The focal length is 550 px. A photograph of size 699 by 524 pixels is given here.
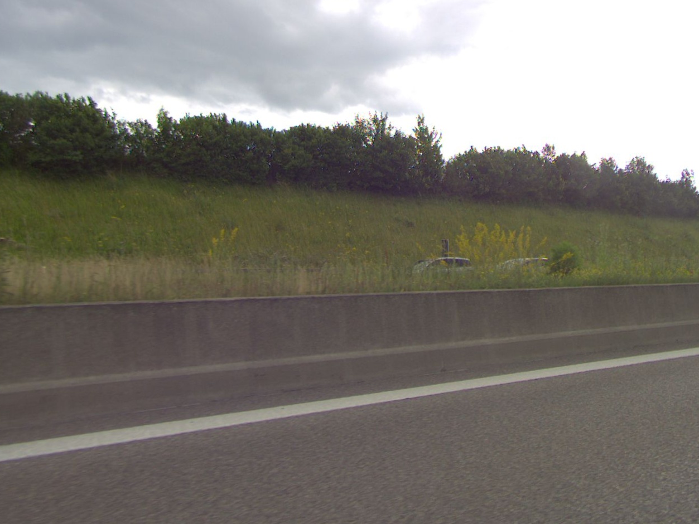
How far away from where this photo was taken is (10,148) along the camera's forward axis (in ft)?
115

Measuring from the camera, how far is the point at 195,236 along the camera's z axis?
1338 inches

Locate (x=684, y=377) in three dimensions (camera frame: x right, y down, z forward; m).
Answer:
(3.93, 1.29, 6.46)

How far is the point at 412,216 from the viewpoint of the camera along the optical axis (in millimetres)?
45530

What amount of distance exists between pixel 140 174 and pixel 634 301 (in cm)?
3632

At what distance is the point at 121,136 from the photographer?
38.7 metres

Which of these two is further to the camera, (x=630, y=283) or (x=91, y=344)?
(x=630, y=283)

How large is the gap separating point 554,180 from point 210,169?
40.6 meters

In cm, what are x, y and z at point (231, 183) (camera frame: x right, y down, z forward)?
(-896, -572, 4157)

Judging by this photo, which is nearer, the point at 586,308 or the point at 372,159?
the point at 586,308

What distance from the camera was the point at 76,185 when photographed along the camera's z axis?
1390 inches

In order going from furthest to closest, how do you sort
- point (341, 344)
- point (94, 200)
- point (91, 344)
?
point (94, 200), point (341, 344), point (91, 344)

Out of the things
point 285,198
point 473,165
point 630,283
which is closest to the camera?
point 630,283

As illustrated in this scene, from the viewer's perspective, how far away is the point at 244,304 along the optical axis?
5491mm

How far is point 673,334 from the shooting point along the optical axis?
917 cm

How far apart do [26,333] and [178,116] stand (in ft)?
134

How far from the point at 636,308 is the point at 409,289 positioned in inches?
169

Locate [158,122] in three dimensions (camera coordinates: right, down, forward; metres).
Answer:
(-13.98, -9.78, 39.93)

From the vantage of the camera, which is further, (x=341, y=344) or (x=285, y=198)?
(x=285, y=198)

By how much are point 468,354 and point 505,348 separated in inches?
25.8

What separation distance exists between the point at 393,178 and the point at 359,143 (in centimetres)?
422

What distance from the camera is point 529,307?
24.8ft

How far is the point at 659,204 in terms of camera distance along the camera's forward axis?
6890cm
